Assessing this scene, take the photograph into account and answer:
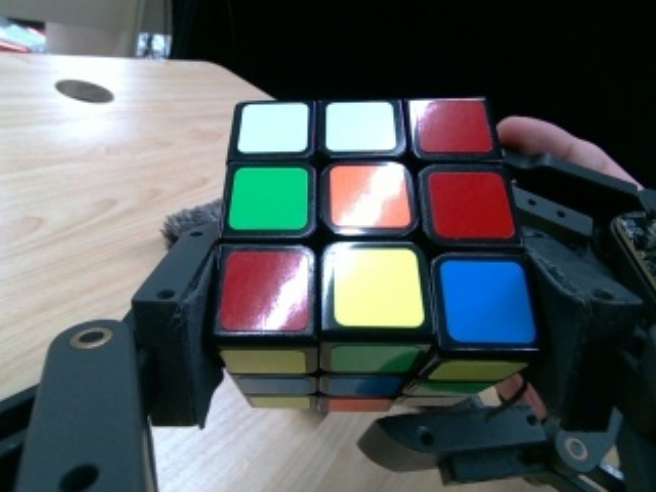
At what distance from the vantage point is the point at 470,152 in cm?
9.2

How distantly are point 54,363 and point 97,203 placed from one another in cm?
25.3

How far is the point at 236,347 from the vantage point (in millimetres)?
78

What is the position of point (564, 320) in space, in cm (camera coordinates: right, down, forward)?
(3.7, 1.2, 7.0)

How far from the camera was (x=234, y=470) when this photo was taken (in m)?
0.183

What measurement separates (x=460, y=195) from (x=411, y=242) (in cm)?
1.4

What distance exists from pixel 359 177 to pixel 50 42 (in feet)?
7.484

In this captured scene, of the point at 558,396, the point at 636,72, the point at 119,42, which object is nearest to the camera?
the point at 558,396

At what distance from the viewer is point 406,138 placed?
0.314ft

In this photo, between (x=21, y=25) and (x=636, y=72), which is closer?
(x=636, y=72)

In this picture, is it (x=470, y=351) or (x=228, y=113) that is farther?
(x=228, y=113)

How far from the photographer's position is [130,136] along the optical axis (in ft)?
1.224

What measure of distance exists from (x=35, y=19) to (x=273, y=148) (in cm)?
179.8

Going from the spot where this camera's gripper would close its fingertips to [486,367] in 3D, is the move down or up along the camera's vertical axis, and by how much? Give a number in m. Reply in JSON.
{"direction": "down", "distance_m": 0.020}

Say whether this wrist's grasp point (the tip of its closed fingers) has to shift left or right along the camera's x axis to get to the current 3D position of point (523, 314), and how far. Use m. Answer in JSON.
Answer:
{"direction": "right", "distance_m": 0.026}

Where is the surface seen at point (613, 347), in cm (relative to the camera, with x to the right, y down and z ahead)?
(4.2, 1.5, 6.6)

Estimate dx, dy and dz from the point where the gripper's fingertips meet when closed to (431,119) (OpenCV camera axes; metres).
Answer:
(0.016, -0.029, -0.015)

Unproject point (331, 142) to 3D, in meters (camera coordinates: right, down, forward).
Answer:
(0.001, -0.022, 0.096)

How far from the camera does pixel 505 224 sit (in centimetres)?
8.3

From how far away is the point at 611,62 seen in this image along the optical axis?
820 millimetres

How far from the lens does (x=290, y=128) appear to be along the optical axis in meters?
0.100

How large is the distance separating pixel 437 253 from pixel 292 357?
33 millimetres

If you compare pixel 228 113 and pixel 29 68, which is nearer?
pixel 29 68

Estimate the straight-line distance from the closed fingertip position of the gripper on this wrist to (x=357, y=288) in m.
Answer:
0.033

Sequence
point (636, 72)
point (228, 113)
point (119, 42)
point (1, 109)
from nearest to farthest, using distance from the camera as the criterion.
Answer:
point (1, 109)
point (228, 113)
point (636, 72)
point (119, 42)

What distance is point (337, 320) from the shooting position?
76mm

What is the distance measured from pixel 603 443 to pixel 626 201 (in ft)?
0.296
